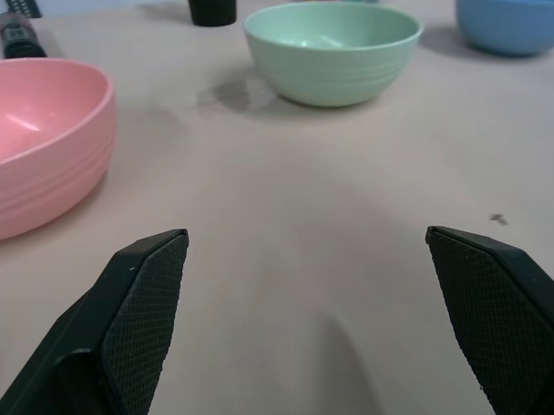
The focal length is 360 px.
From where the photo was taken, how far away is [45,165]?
0.533ft

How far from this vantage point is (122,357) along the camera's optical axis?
61 millimetres

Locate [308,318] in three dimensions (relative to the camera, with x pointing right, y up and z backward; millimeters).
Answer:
(13, -47, -154)

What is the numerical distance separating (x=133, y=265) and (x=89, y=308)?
12mm

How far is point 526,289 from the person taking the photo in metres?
0.064

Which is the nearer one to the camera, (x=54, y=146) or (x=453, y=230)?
(x=453, y=230)

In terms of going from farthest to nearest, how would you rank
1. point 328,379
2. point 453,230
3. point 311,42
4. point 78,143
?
point 311,42
point 78,143
point 328,379
point 453,230

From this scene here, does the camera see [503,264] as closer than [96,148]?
Yes

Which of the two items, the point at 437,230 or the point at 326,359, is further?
the point at 326,359

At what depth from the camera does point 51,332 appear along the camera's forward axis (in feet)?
0.192

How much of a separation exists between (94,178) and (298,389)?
0.503 feet

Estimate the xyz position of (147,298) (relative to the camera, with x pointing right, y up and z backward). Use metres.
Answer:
(-0.026, -0.018, -0.071)

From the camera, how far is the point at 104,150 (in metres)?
0.198

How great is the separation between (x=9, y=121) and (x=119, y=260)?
247 mm

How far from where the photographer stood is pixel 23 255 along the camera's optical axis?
18.8cm

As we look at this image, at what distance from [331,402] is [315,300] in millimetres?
43

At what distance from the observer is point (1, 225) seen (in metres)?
0.171

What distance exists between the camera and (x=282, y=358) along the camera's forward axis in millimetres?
140

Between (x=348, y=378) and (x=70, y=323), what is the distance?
4.15 inches

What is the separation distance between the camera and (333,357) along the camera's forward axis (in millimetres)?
140

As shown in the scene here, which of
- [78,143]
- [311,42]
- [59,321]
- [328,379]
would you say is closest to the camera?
[59,321]

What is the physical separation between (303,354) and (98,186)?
0.173m

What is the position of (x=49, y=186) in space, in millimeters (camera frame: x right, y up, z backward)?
(-111, 10, -173)
